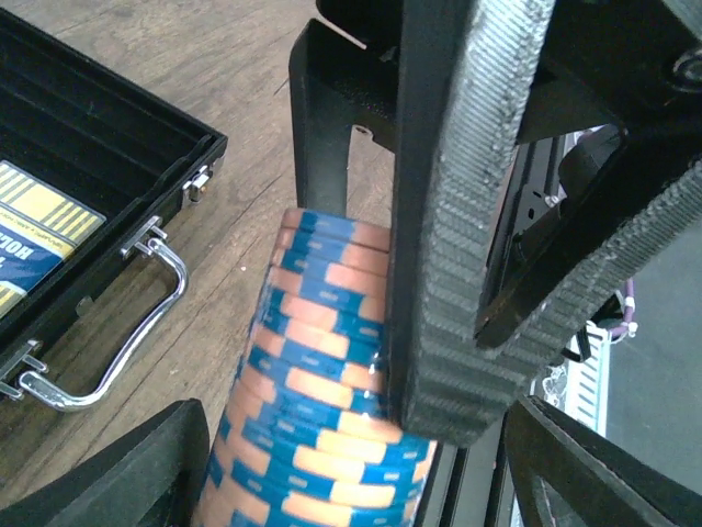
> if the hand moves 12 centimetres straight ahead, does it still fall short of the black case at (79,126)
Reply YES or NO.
YES
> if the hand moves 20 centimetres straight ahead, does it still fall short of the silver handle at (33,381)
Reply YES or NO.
NO
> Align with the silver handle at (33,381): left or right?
left
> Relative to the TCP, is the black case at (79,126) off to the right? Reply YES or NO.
NO
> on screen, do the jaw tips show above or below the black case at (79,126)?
below
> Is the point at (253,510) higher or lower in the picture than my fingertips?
lower
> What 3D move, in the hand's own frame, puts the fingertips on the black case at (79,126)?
left 19.7 centimetres, up 3.5 centimetres, forward 24.4 centimetres
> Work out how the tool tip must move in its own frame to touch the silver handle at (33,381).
left 15.3 centimetres, down 6.2 centimetres, forward 8.8 centimetres
